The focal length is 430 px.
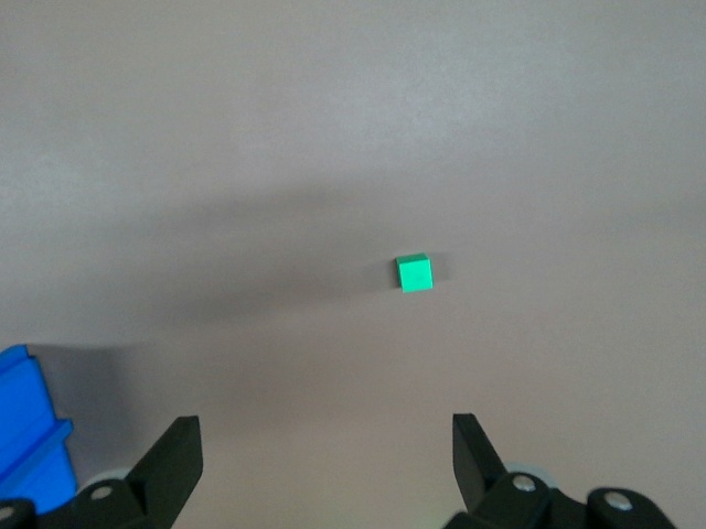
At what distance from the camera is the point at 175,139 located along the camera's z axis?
485 mm

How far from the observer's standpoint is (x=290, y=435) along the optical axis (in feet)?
1.949

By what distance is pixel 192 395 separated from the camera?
576 millimetres

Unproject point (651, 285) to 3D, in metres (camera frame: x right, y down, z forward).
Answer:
(0.374, 0.025, 0.535)

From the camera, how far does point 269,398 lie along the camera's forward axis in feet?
1.895

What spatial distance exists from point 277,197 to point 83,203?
232mm

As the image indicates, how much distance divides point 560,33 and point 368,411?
511mm

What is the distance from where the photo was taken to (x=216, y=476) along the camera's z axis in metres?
0.613

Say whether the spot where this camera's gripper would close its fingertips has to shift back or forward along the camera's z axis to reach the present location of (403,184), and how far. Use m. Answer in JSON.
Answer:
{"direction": "forward", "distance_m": 0.337}

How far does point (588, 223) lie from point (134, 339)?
0.591 m

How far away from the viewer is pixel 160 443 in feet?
0.420

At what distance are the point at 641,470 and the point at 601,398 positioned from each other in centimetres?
14.2

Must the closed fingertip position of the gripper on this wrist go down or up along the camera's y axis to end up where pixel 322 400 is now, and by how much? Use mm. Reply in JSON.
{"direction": "down", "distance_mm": 123}

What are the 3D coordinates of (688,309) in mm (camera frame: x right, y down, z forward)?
(429, 55, 544)

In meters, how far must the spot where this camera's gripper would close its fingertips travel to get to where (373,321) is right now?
0.385

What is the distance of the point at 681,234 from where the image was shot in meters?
0.517

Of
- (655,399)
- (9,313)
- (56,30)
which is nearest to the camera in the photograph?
(56,30)

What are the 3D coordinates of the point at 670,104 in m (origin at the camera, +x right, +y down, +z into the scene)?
(0.354, -0.183, 0.476)

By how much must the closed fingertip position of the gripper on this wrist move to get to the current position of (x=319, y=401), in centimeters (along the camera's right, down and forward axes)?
(-3.9, 12.4, 41.5)

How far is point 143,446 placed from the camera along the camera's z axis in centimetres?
59.8

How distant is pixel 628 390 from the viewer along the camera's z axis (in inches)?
22.73

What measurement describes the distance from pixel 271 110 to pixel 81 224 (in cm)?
27.0

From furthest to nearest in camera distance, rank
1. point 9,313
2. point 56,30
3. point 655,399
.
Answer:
point 655,399 > point 9,313 > point 56,30

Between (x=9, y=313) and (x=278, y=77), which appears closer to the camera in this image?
(x=278, y=77)

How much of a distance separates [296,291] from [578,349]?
0.378 meters

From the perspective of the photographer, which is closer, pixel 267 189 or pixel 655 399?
pixel 267 189

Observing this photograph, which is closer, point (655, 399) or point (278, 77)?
point (278, 77)
